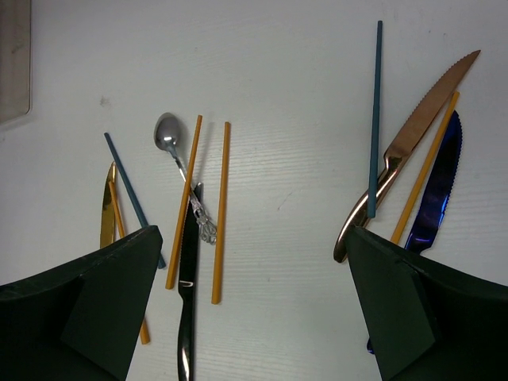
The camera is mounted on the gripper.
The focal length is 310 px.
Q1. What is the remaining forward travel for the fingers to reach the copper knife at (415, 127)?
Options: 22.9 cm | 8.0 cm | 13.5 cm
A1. 13.5 cm

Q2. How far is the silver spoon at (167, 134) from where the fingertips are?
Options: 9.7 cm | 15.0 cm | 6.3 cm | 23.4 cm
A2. 23.4 cm

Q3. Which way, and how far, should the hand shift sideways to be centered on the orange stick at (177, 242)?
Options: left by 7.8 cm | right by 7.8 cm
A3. left by 7.8 cm

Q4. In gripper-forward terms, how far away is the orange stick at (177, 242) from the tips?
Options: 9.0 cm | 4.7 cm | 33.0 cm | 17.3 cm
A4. 9.0 cm

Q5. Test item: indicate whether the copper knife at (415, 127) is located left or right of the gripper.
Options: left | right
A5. right

